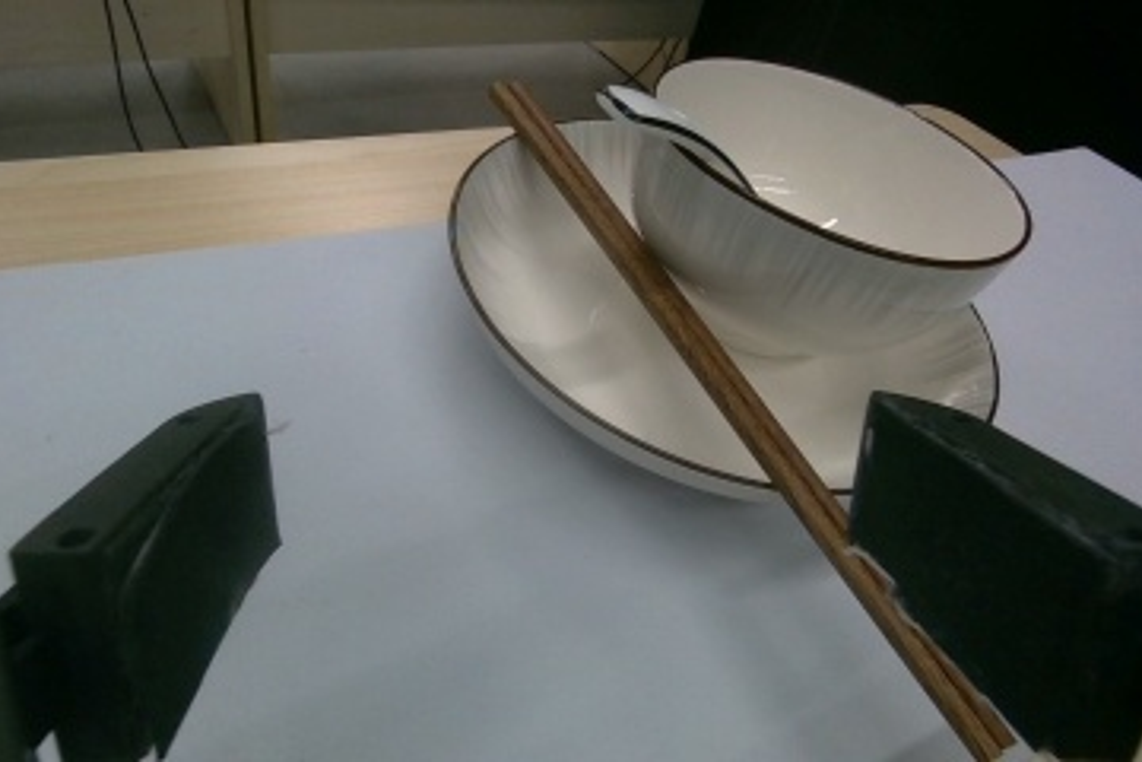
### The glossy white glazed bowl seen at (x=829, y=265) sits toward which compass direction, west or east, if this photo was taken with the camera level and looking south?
west

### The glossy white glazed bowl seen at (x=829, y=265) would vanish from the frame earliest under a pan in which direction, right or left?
left

